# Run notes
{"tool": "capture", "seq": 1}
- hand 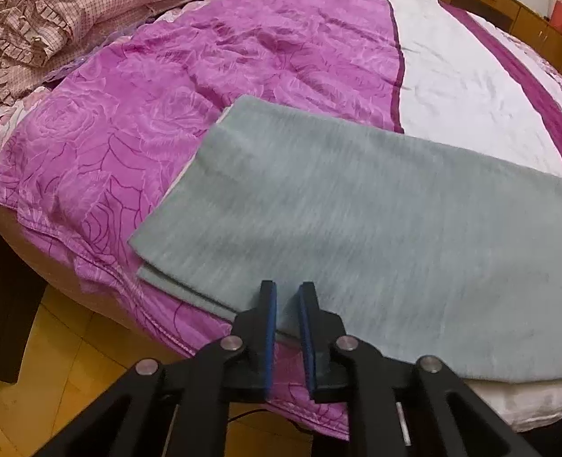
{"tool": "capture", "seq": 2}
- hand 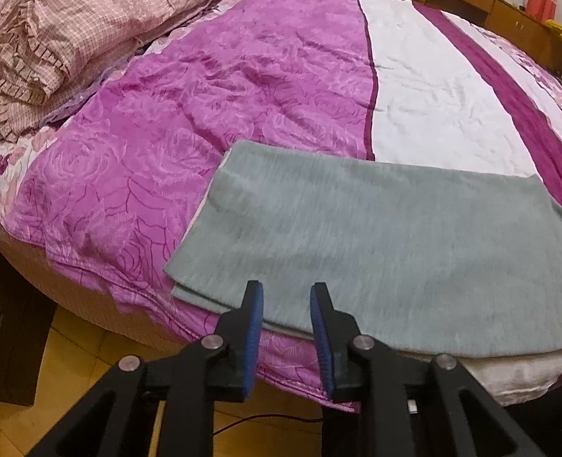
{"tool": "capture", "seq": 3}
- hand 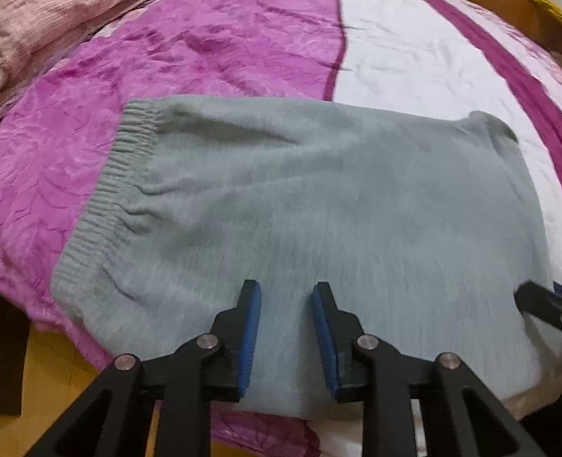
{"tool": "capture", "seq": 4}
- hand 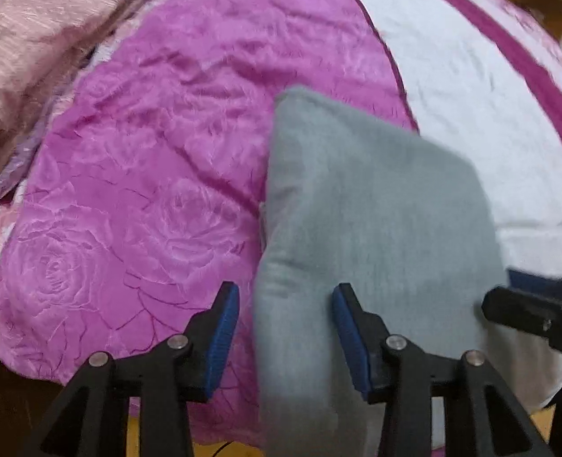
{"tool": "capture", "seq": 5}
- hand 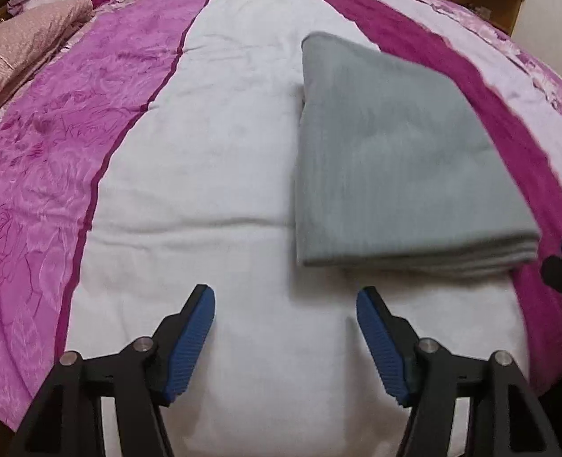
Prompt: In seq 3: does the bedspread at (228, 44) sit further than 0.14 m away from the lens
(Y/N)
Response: Y

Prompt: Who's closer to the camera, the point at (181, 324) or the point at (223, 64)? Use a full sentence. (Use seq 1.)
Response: Between the point at (181, 324) and the point at (223, 64), the one more in the foreground is the point at (181, 324).

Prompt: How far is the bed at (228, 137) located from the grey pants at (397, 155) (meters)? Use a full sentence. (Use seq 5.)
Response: The real-world distance between the bed at (228, 137) and the grey pants at (397, 155) is approximately 0.123 m.

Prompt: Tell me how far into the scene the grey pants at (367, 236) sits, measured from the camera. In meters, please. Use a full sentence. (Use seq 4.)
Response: The grey pants at (367, 236) appears at a camera distance of 0.131 m.

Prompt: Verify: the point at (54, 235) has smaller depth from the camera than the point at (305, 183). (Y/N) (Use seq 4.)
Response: N

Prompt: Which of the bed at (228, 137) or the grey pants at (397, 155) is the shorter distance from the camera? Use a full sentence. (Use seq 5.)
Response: Comparing the bed at (228, 137) and the grey pants at (397, 155), the smaller distance from the camera belongs to the grey pants.

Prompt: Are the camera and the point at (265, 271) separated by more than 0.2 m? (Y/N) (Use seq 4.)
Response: N

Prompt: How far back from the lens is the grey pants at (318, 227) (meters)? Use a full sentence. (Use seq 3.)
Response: The grey pants at (318, 227) is at a depth of 0.131 m.

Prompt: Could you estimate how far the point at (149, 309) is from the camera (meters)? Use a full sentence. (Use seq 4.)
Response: The point at (149, 309) sits 0.141 m from the camera.

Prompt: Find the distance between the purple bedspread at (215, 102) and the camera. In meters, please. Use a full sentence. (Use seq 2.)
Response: The purple bedspread at (215, 102) is at a depth of 0.297 m.

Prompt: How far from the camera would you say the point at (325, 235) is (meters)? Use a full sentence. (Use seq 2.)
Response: The depth of the point at (325, 235) is 0.195 m.

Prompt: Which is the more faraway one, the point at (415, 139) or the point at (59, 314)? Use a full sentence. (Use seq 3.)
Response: Measured from the camera, the farther of the point at (415, 139) and the point at (59, 314) is the point at (415, 139).

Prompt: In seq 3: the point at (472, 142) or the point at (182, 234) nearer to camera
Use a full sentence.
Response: Comparing the point at (472, 142) with the point at (182, 234), the nearer to the camera is the point at (182, 234).

